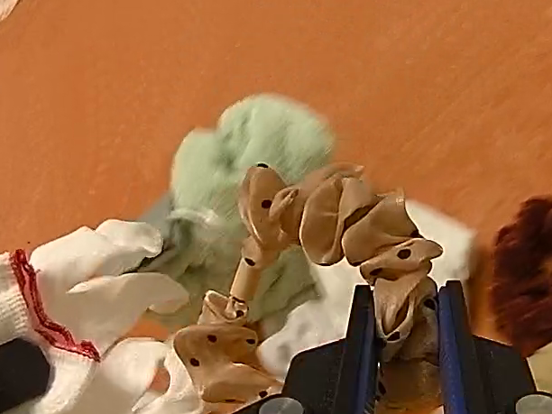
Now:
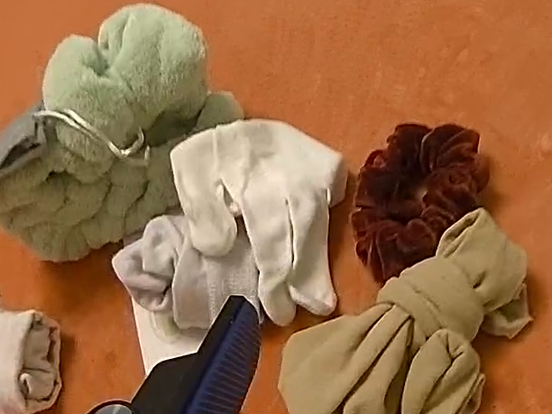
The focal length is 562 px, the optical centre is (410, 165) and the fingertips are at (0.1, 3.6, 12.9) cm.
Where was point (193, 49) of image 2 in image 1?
[320, 142]
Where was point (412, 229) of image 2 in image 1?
[547, 306]
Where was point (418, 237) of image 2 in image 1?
out of view
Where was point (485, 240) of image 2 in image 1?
out of view
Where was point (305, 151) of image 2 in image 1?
[437, 229]
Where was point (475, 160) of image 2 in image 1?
out of view
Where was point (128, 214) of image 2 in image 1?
[265, 296]
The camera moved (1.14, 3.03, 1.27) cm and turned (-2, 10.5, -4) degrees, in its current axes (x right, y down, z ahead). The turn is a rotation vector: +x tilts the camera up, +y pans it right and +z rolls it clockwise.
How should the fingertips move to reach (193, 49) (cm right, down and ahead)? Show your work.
Same point in image 1: (320, 142)
Lens distortion: too large to triangulate
Estimated depth ~ 26.0 cm
Right of the camera ~ -10.8 cm
Down from the camera ~ -5.8 cm
From the fingertips = (right, down, depth) - fingertips = (-10.8, -5.8, 26.0) - (0.1, 3.6, 12.9) = (-10.9, -9.4, 13.1) cm
Between the fingers? no
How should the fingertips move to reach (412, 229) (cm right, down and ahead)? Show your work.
Same point in image 1: (547, 306)
Lens distortion: too large to triangulate
Estimated depth ~ 24.1 cm
Right of the camera = (x - centre x) * depth / focal length = (412 - 410) * 24.1 / 562 = 0.1 cm
Down from the camera = (y - centre y) * depth / focal length = (229 - 165) * 24.1 / 562 = 2.7 cm
From the fingertips = (right, down, depth) - fingertips = (0.1, 2.7, 24.1) - (0.1, 3.6, 12.9) = (0.0, -0.9, 11.2) cm
Between the fingers? no
